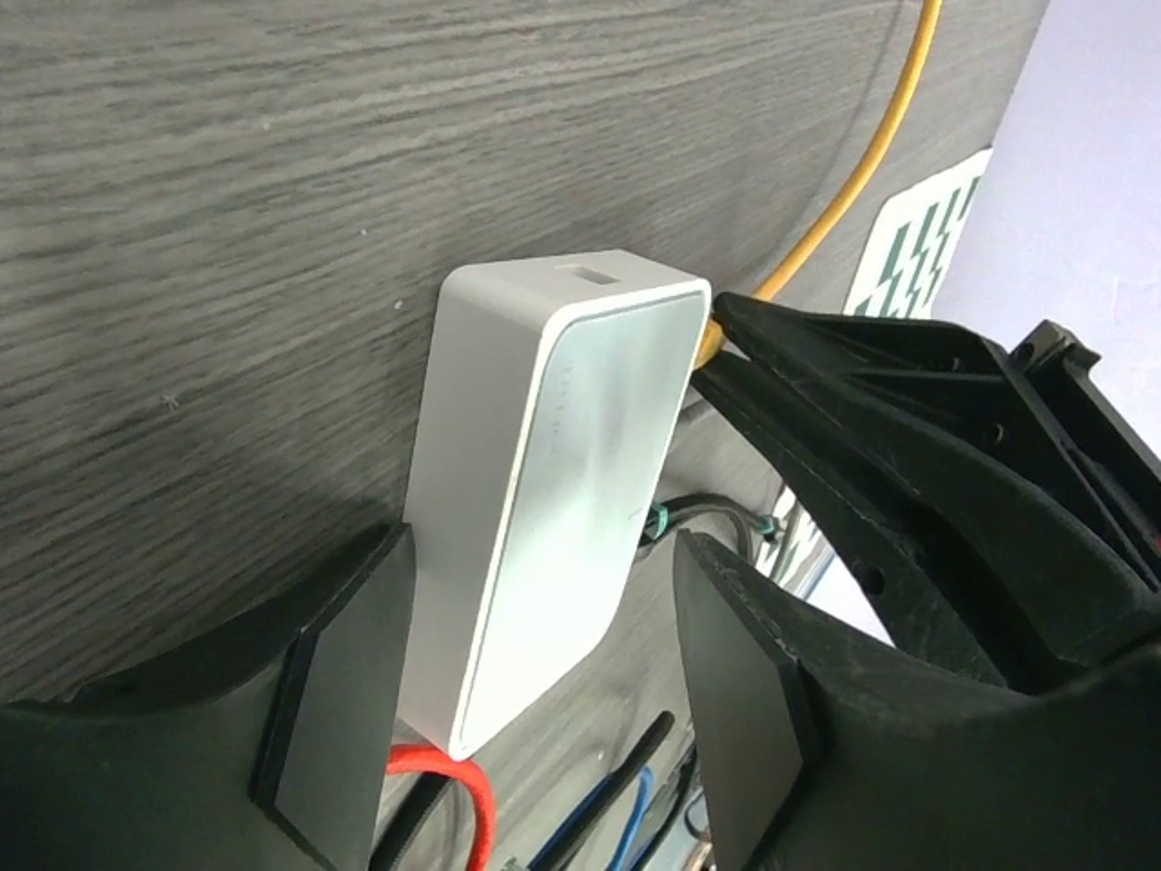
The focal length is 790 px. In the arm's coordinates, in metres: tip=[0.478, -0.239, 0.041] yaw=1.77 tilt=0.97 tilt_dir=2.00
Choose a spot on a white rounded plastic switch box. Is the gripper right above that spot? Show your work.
White rounded plastic switch box: pixel (568, 334)
Spot straight below the gripper: (530, 530)
Gap right in the picture ≈ 0.006 m
Gap up in the picture ≈ 0.042 m
Picture right, in the arm's axes = (cos(yaw), sin(yaw)) = (cos(1.77), sin(1.77)) = (-0.198, 0.980)
Picture up, in the arm's axes = (-sin(yaw), cos(yaw)) = (-0.980, -0.198)
Move = gap right * picture right + gap up * picture up = 0.006 * (-0.198, 0.980) + 0.042 * (-0.980, -0.198) = (-0.042, -0.002) m
Target = tip + move = (0.478, -0.239) + (-0.042, -0.002) = (0.436, -0.241) m
Length of the move = sqrt((-0.042)^2 + (-0.002)^2) = 0.042 m
Lined up (within 0.02 m)? 0.042 >= 0.02, so no
